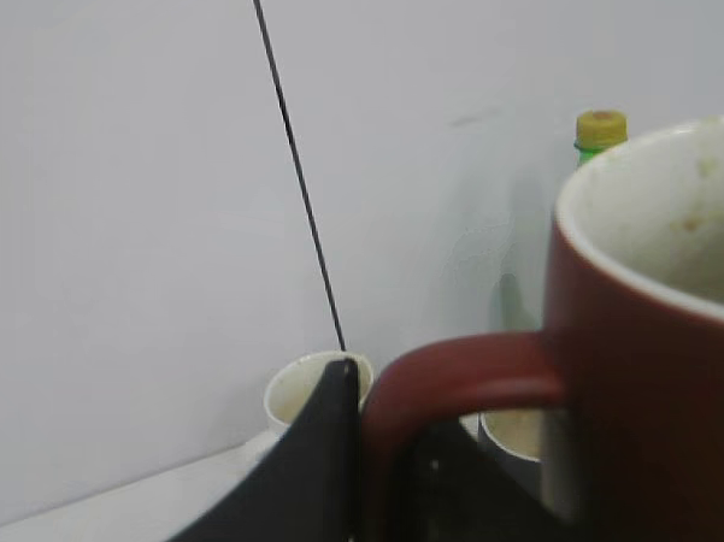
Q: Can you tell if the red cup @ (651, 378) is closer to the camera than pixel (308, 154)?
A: yes
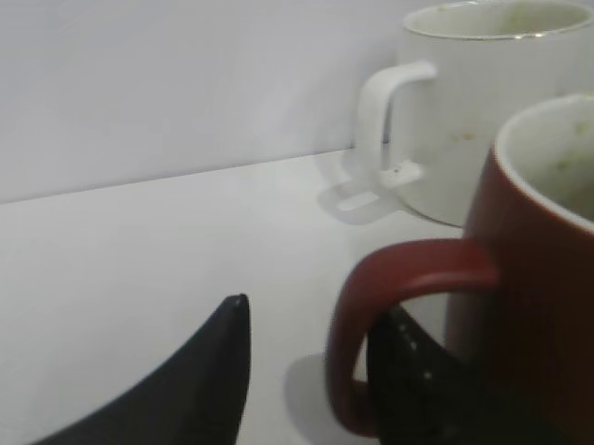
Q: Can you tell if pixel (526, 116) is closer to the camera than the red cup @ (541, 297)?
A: no
